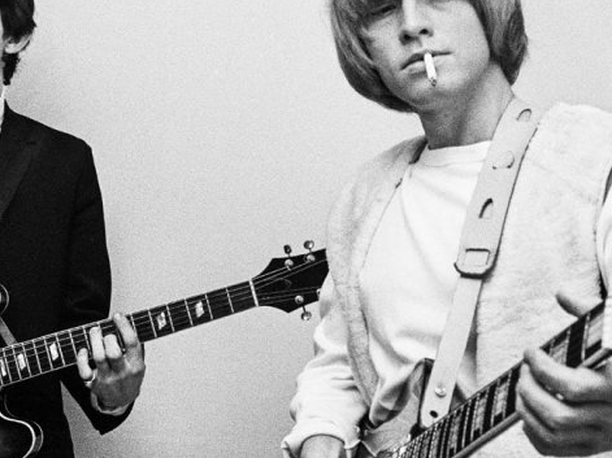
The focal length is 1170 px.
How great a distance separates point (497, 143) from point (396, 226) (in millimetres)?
210

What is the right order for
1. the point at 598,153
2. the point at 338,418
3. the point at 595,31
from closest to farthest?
the point at 598,153, the point at 338,418, the point at 595,31

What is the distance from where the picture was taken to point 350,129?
2.65 metres

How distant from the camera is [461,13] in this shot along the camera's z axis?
1607 mm

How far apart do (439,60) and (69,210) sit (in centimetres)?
86

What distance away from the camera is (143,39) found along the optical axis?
2.69 meters

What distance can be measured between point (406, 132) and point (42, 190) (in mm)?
889

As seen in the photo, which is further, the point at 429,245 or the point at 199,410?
the point at 199,410

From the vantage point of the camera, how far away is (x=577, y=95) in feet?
8.26

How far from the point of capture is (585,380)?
1.07 meters

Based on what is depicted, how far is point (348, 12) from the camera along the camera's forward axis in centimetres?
172

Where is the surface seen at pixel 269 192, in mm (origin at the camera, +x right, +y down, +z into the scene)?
(-83, -83, 2668)

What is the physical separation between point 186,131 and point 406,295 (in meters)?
1.20

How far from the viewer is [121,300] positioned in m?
2.67

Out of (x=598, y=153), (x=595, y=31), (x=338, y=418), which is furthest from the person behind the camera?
(x=595, y=31)

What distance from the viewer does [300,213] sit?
2.65 m

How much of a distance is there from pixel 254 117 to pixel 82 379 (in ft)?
2.71

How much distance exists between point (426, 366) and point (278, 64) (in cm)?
129

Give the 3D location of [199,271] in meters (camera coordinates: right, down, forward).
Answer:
(-0.24, 0.10, 2.68)

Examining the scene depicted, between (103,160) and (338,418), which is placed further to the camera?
(103,160)

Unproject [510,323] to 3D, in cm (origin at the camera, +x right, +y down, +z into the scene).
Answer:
(25, 12, 146)

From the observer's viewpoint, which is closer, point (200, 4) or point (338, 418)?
point (338, 418)

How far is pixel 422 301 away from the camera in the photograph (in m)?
1.59
